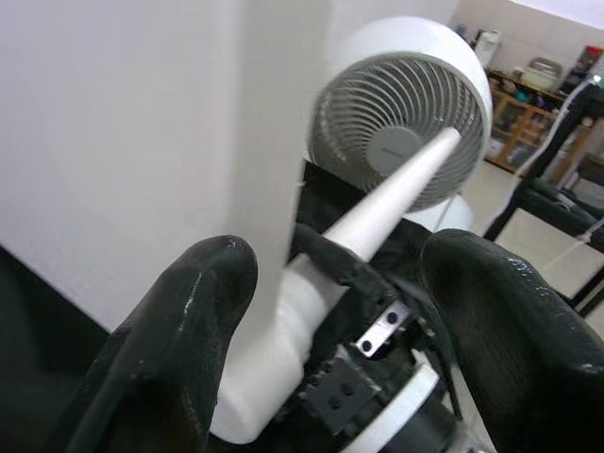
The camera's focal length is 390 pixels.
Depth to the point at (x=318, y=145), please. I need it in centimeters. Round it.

About 56 cm

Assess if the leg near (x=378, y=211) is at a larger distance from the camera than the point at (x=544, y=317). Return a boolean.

True

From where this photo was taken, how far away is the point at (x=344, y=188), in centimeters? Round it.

About 54 cm

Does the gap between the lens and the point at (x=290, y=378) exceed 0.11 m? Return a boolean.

True

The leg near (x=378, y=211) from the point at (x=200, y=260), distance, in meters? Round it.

About 0.23 m

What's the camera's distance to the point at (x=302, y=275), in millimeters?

About 217 mm

